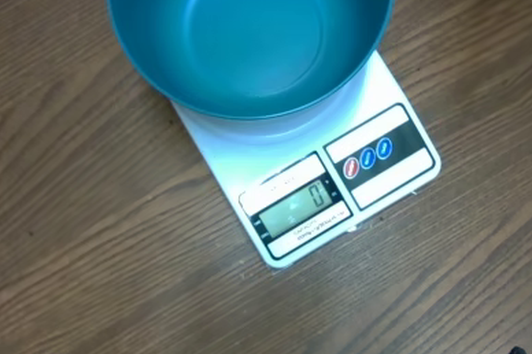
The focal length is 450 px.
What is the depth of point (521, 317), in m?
0.340
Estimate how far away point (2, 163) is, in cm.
35.2
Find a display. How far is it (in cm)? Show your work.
Pixel: (310, 201)
Edges: (266, 226), (326, 190)
Apparent span = √((326 − 266)² + (226 − 190)²) = 70 px
Real span ≈ 5.2 cm
Distance from the camera = focal length × real span / apparent span = 450 × 5.2 / 70 = 33.4 cm
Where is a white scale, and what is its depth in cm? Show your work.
Pixel: (313, 168)
Edges: (223, 190), (401, 89)
Apparent span = √((401 − 223)² + (190 − 89)²) = 205 px
Real span ≈ 15.2 cm
Distance from the camera = focal length × real span / apparent span = 450 × 15.2 / 205 = 33.4 cm
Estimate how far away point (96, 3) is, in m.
0.362
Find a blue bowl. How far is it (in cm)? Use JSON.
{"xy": [247, 44], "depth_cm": 32.1}
